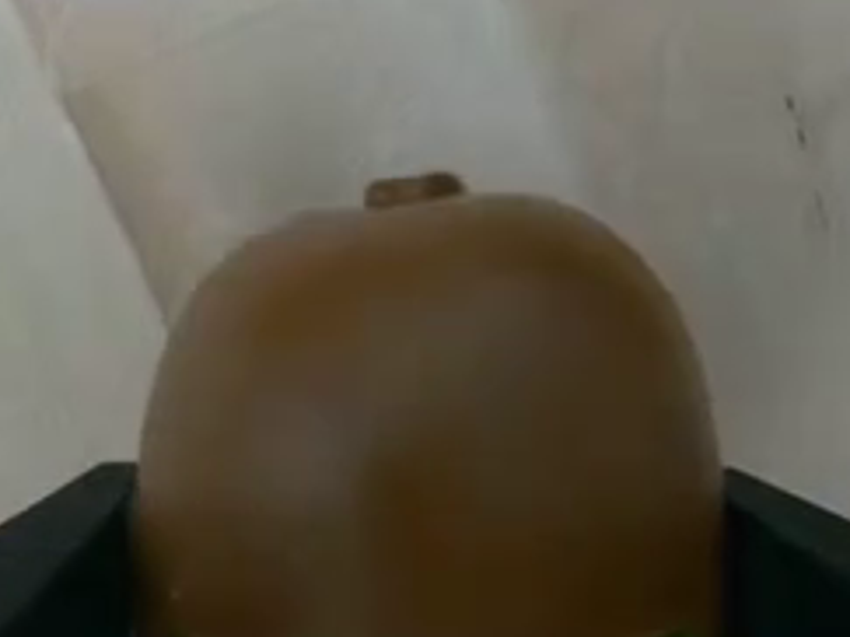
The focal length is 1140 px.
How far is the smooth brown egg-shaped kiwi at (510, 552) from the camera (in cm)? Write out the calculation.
Real size ≈ 4.9 cm
Endpoints: (138, 552), (718, 552)
Size in pixels = 718 - 138 = 580 px
Distance from the camera = focal length * real size / size in pixels = 1140 * 4.9 / 580 = 9.6 cm
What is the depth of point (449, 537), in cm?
9.0
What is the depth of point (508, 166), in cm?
13.8
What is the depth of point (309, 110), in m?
0.132
